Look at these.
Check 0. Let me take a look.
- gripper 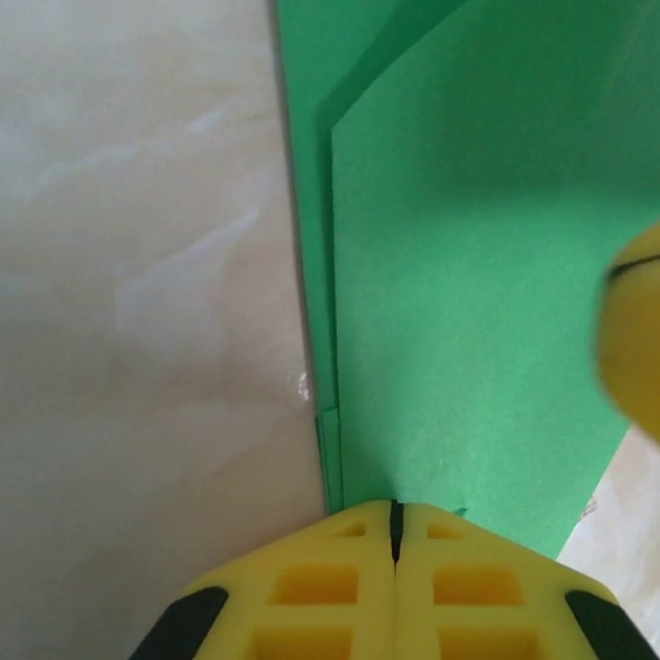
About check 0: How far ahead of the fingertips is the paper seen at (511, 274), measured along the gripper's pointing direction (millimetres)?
~21 millimeters
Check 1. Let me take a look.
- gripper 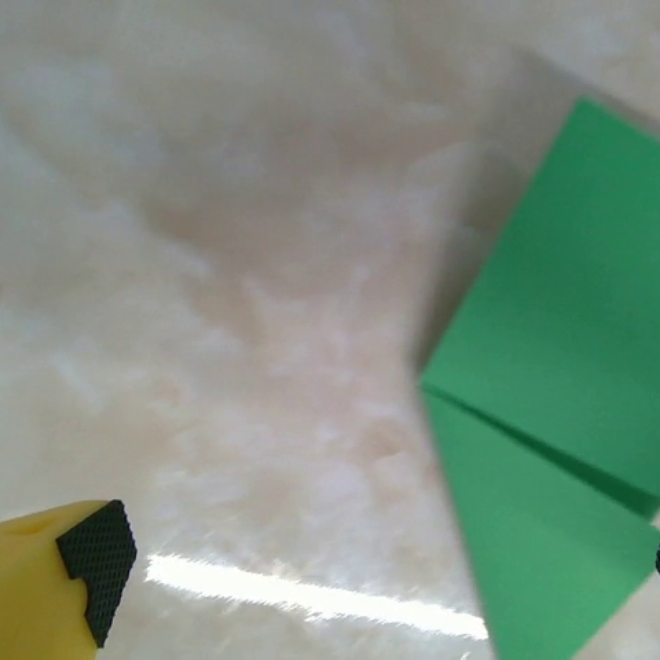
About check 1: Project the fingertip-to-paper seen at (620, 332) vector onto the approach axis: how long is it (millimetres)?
~79 millimeters
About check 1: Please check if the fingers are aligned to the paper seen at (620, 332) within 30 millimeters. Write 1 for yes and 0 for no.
0
